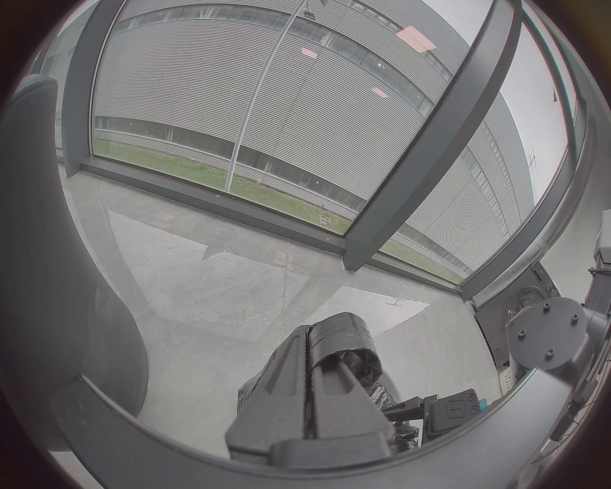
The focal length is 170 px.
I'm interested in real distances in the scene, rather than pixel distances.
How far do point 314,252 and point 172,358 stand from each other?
22.44 inches

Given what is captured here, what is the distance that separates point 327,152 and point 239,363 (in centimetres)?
62.5

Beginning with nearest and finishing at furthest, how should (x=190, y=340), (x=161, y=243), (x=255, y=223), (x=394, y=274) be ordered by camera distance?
(x=190, y=340)
(x=161, y=243)
(x=255, y=223)
(x=394, y=274)

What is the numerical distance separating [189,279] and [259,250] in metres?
0.243

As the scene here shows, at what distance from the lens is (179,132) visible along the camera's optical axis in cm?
39.9

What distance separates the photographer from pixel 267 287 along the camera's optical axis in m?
0.465

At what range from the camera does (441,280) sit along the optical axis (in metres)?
1.021

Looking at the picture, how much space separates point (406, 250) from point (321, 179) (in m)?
0.625

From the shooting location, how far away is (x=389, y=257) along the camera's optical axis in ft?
2.790

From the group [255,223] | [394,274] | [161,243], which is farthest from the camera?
[394,274]

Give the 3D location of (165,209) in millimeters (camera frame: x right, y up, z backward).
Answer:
(-495, 123, -467)

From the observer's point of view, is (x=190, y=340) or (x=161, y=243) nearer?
(x=190, y=340)

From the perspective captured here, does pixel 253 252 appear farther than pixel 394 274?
No

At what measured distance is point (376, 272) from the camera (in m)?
0.773

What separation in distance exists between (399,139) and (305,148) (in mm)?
318

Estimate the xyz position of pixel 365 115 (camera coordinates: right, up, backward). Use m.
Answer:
(0.180, 0.387, -0.400)

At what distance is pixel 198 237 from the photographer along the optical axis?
465mm

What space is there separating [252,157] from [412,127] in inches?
21.36

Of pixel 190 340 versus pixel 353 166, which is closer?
pixel 190 340

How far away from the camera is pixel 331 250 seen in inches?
28.03

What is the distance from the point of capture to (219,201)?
564mm

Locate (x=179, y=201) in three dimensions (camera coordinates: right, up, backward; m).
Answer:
(-0.467, 0.158, -0.508)

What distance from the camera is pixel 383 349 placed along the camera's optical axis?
481mm
